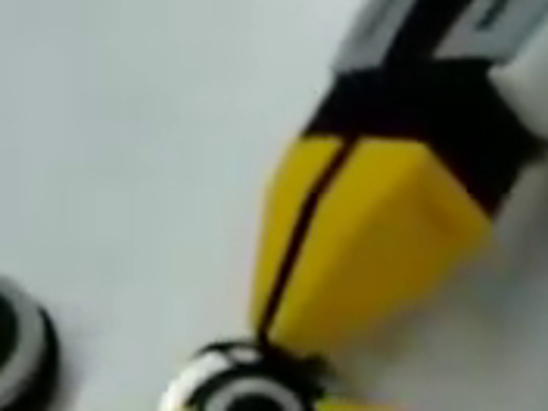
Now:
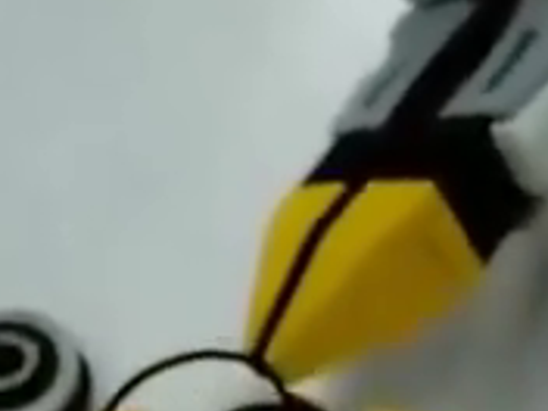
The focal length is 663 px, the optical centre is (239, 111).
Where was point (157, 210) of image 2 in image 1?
[134, 159]
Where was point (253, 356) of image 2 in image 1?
moved
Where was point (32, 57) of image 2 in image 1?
out of view
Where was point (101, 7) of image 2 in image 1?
out of view
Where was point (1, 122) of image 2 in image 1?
out of view
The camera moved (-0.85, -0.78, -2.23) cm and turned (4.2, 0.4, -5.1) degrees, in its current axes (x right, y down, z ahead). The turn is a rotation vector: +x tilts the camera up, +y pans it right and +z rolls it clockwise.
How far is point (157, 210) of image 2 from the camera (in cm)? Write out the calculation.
Same point in image 1: (134, 159)
Lens distortion: small
With the camera's turn undone = (134, 159) rotated by (-4.2, -0.4, 5.1) degrees = (122, 198)
Shift in x = 122 - 157 = -35 px
Pixels from centre = 122 - 239 = -117 px
Depth = (focal length * move right - pixels from centre * move ahead) / shift = (663 * (-0.85) - (-117) * (-2.23)) / (-35) = (-563.55 - 260.91) / (-35) = -824.46 / (-35) = 23.6 cm
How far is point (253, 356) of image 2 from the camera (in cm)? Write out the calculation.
Same point in image 1: it moved, so can't triangulate
Estimated depth ≈ 13.5 cm
